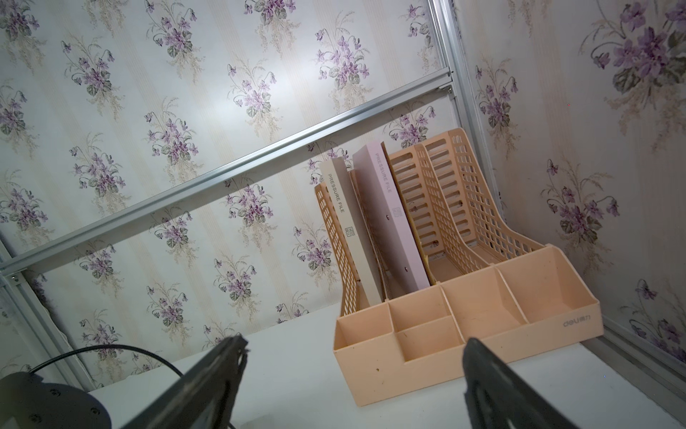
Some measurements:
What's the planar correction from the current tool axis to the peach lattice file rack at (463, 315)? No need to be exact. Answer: Right 0.17 m / down 0.20 m
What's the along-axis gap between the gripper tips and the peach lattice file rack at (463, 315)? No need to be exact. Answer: Approximately 0.19 m
